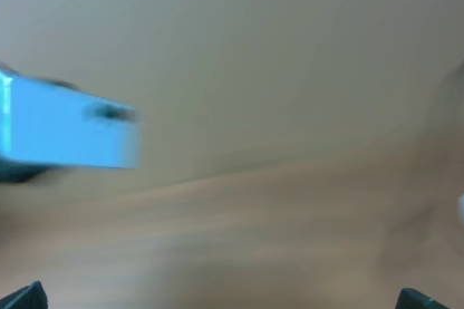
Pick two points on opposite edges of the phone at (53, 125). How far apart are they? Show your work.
True size ≈ 7.1 cm
Edge pixels: (48, 164), (60, 87)
Size in pixels = √((60 - 48)² + (164 - 87)²) = 78 px
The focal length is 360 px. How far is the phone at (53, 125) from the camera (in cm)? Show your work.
Distance = focal length × true size / size in pixels = 360 × 7.1 / 78 = 32.8 cm
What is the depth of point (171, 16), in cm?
61.1
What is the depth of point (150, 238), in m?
0.596
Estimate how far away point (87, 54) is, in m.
0.699
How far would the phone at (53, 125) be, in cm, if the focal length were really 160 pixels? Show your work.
Distance = focal length × true size / size in pixels = 160 × 7.1 / 78 = 14.6 cm
